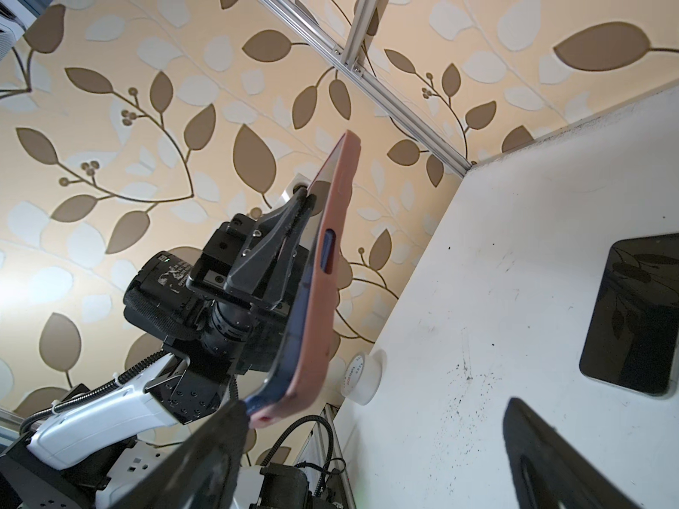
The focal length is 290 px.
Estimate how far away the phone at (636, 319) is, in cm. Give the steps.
Real size ≈ 14.6 cm
Edges: (624, 387), (653, 236)
Size in pixels = √((653 - 624)² + (387 - 236)²) = 154 px
Depth = focal length · real size / size in pixels = 290 · 14.6 / 154 = 27.5 cm
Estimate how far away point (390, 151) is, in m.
0.815
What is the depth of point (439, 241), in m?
0.721
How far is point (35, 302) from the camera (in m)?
0.592
